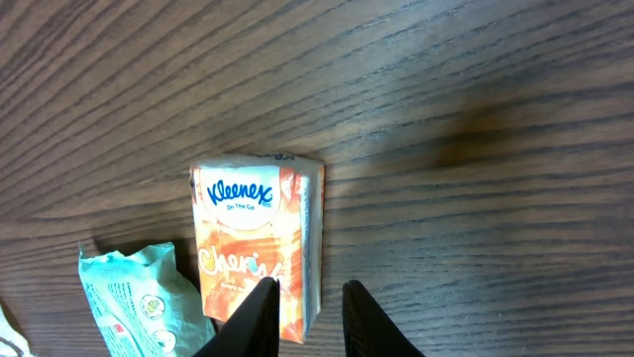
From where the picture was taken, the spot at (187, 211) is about 17 centimetres away.
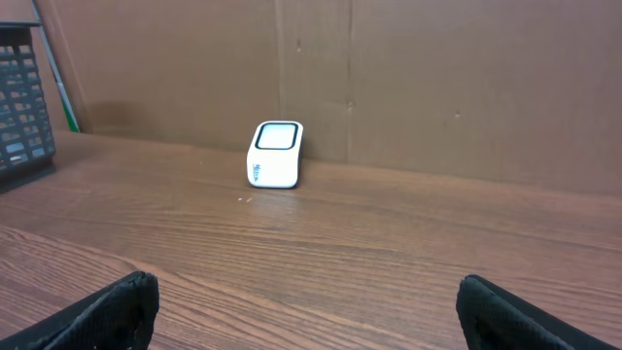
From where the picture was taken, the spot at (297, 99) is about 64 centimetres away.
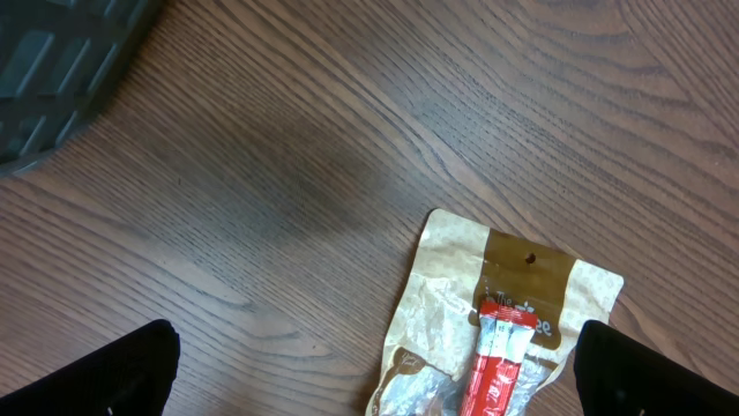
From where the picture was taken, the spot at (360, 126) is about 23 centimetres away.
